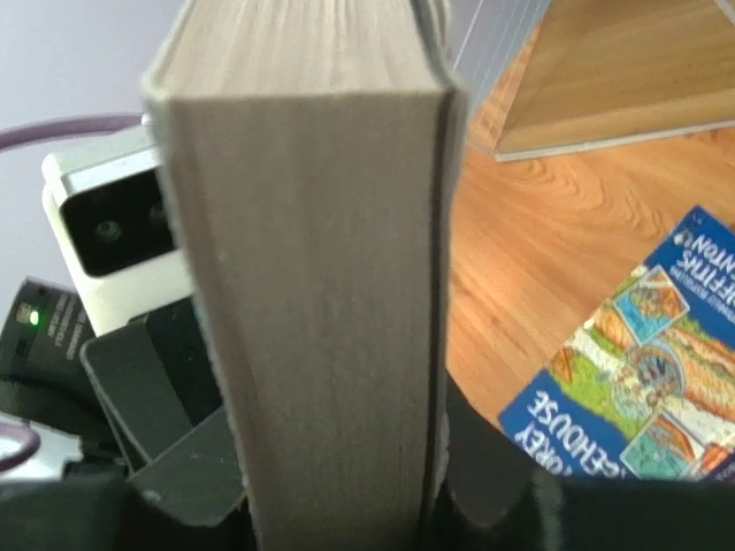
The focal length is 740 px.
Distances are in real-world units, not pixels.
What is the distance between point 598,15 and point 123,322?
552 millimetres

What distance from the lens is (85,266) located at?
248mm

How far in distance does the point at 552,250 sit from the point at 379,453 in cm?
55.1

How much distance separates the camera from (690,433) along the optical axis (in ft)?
1.340

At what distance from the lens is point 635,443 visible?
0.433m

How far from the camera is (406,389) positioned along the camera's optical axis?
0.209 feet

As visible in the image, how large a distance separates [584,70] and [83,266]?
0.517m

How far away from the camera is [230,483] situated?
0.261 feet

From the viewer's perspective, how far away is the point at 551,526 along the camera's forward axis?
38 mm

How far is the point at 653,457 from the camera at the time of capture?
16.54 inches

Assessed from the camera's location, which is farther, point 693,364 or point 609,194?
point 609,194

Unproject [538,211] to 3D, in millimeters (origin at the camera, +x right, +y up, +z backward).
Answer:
(145, 55, -629)

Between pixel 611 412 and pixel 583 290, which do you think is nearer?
pixel 611 412

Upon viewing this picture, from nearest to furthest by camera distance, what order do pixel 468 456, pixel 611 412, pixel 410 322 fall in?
pixel 410 322 < pixel 468 456 < pixel 611 412

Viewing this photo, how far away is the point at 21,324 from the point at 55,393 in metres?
0.033

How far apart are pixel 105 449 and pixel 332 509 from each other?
314mm

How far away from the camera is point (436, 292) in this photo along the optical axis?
0.060 metres

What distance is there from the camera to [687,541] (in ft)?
0.107

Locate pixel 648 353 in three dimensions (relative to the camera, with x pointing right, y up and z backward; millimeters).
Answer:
(171, -47, -450)

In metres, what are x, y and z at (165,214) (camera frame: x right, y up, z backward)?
(-0.067, 0.020, -0.247)

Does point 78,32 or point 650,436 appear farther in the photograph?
point 78,32

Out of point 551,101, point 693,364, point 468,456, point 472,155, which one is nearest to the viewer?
point 468,456
